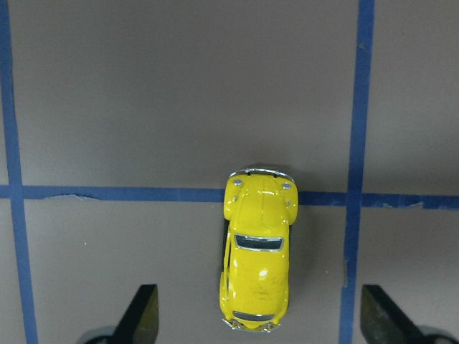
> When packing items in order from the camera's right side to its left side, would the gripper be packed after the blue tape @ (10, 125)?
No.
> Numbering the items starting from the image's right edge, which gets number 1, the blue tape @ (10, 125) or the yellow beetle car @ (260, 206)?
The yellow beetle car.
